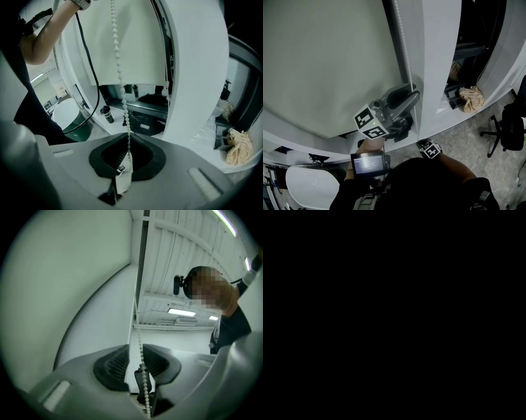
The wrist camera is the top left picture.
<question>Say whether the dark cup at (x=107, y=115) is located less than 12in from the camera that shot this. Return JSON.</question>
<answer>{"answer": false}</answer>
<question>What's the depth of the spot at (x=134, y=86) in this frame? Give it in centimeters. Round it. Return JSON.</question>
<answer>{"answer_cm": 88}</answer>
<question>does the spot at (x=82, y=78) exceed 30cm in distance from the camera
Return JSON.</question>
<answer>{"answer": true}</answer>
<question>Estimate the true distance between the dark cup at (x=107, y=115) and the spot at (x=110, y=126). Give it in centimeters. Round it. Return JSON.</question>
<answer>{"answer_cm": 13}</answer>
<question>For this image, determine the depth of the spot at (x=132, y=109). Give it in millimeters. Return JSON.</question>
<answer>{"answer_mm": 653}</answer>
